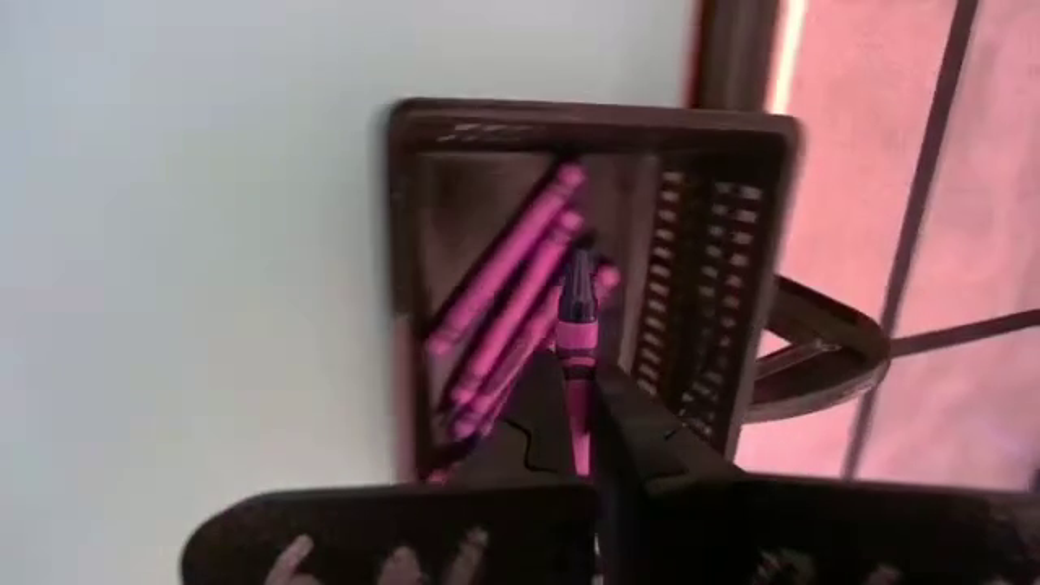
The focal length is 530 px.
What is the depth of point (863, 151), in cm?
113.2
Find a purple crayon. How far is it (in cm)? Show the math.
Location: (554, 197)
Edge pixels: (431, 353), (577, 166)
Size in pixels = sqrt((577 - 431)^2 + (353 - 166)^2) = 237 px
Physical size: about 7.6 cm
Distance from the camera = focal length * physical size / size in pixels = 530 * 7.6 / 237 = 17.0 cm
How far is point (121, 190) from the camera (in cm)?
13.8
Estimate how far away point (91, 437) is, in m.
0.156
